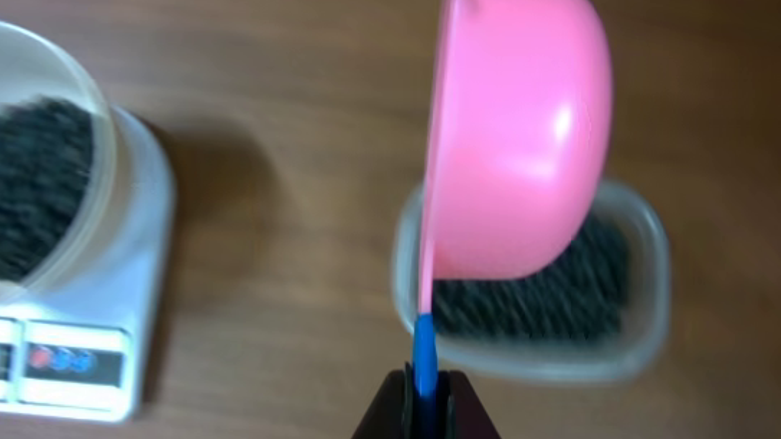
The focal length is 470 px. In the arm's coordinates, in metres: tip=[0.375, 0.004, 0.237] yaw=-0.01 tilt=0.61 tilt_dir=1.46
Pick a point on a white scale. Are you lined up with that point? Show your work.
White scale: at (61, 343)
Spot straight below the gripper: (406, 332)
Gap right in the picture ≈ -0.230 m
Gap up in the picture ≈ -0.007 m
Picture right, in the arm's axes = (cos(yaw), sin(yaw)) = (cos(-0.01), sin(-0.01)) = (1.000, -0.010)
Picture up, in the arm's axes = (-sin(yaw), cos(yaw)) = (0.010, 1.000)
Move = gap right × picture right + gap up × picture up = -0.230 × (1.000, -0.010) + (-0.007) × (0.010, 1.000) = (-0.230, -0.005) m
Goal = tip + move = (0.375, 0.004) + (-0.230, -0.005) = (0.145, -0.001) m
Distance to move = √((-0.230)² + (-0.005)²) = 0.230 m
Lined up (within 0.02 m)? 0.230 ≥ 0.02, so no
